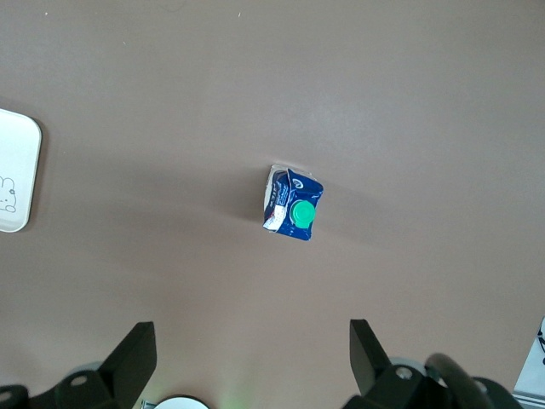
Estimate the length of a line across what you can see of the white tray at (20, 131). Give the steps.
True span ≈ 20.7 cm
Edges: (20, 115), (20, 228)
Span in the image = 228 - 115 = 113 px
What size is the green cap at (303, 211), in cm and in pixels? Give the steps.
True span ≈ 3.5 cm
Edges: (303, 200), (303, 227)
Span in the image = 227 - 200 = 27 px
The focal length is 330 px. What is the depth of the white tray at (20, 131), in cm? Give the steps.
Distance from the camera = focal length · true span / span in the image = 330 · 20.7 / 113 = 60.5 cm
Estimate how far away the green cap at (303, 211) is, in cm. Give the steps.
Distance from the camera = focal length · true span / span in the image = 330 · 3.5 / 27 = 42.8 cm
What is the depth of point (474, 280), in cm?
65.5
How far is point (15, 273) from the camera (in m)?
0.636
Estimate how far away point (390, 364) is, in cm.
11.5
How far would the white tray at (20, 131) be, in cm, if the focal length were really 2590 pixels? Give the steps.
Distance from the camera = focal length · true span / span in the image = 2590 · 20.7 / 113 = 474.5 cm
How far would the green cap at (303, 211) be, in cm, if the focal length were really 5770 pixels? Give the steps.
Distance from the camera = focal length · true span / span in the image = 5770 · 3.5 / 27 = 748.0 cm
